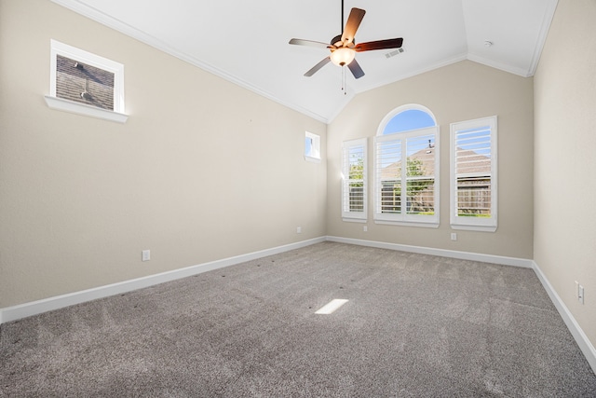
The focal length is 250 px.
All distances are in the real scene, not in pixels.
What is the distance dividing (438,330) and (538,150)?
3.13m

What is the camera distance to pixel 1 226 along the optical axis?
7.25 feet

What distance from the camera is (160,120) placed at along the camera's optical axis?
3246 millimetres

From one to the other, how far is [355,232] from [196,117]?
4008mm

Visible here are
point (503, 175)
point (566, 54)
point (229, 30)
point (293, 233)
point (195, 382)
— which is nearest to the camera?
point (195, 382)

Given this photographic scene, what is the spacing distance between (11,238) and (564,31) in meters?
5.42

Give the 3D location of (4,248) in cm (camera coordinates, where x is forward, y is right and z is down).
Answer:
(222, -261, 44)

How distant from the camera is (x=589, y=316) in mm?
1738

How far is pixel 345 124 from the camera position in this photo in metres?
5.94

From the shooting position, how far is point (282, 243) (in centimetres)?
509

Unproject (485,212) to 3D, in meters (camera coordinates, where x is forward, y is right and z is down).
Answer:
(4.20, 3.16, 0.22)

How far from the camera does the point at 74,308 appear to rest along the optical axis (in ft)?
8.20

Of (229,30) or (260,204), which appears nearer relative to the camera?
(229,30)

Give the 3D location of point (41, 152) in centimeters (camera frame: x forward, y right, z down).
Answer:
(240, -247, -45)

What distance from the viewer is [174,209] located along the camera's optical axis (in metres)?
3.40

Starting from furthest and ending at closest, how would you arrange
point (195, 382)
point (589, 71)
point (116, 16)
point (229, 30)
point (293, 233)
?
point (293, 233) → point (229, 30) → point (116, 16) → point (589, 71) → point (195, 382)

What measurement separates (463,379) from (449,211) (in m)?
3.59

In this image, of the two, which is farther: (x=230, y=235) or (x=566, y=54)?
(x=230, y=235)

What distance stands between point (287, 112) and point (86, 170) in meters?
3.59

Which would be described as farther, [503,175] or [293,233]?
[293,233]

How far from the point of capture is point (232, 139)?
412 centimetres

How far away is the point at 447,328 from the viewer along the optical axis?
212 cm

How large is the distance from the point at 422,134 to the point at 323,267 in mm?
3189
